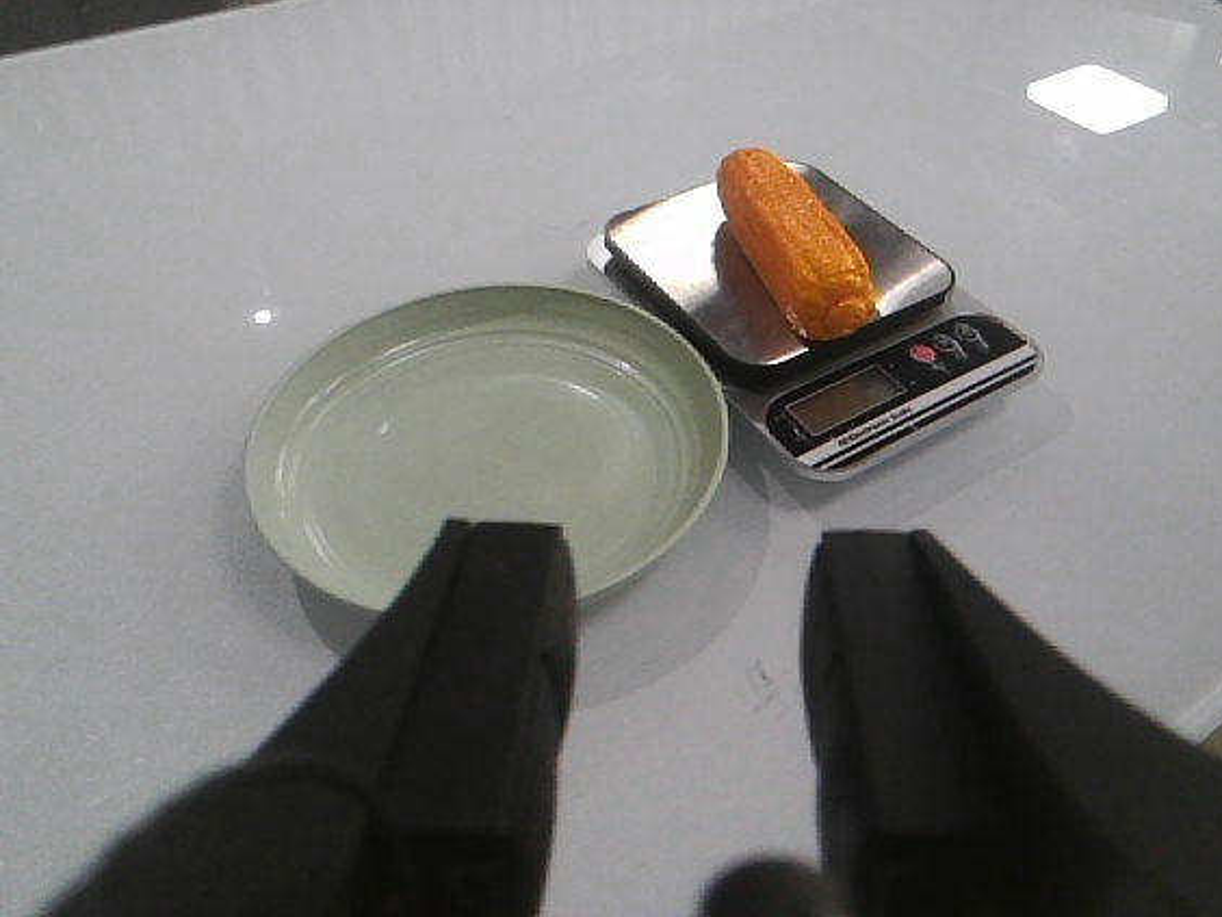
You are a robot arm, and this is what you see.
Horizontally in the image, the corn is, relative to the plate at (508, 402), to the right.
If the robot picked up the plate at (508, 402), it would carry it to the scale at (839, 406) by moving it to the right in the frame.
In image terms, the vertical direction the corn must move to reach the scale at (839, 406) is down.
